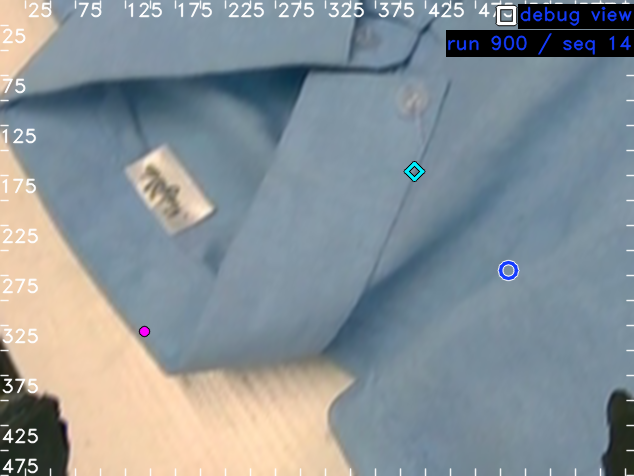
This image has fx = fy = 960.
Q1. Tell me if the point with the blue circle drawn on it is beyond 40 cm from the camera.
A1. no

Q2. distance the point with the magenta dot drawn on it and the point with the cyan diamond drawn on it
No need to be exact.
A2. Estimated: 10 cm.

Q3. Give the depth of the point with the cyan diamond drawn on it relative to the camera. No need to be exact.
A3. That's 30 cm.

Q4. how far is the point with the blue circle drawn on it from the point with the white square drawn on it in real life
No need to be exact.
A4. That's roughly 8 cm.

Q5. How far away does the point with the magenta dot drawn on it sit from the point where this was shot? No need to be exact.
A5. I'd say 32 cm.

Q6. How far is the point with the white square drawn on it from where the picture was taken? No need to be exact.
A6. 29 cm.

